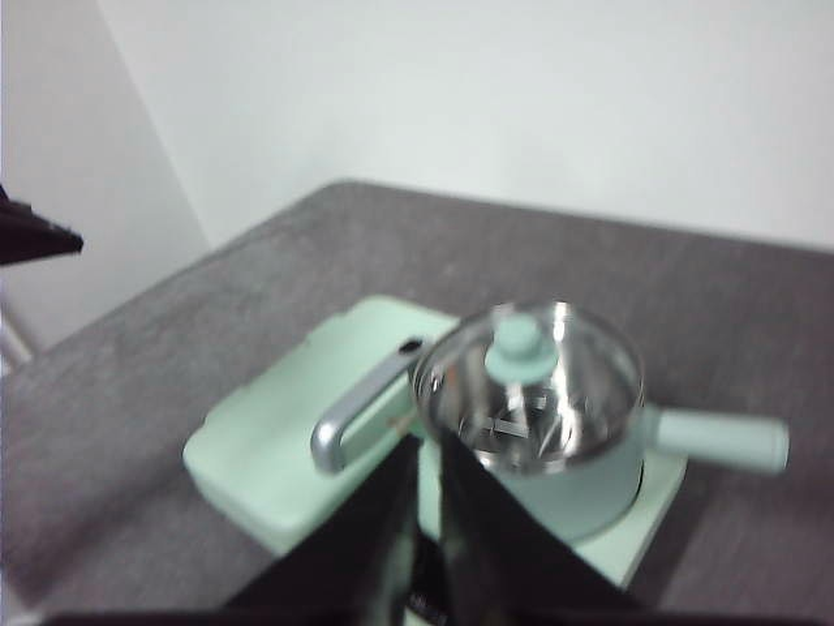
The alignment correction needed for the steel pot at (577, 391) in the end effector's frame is 10.8 cm right and 13.6 cm down.
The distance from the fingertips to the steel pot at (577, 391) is 32.0 cm.
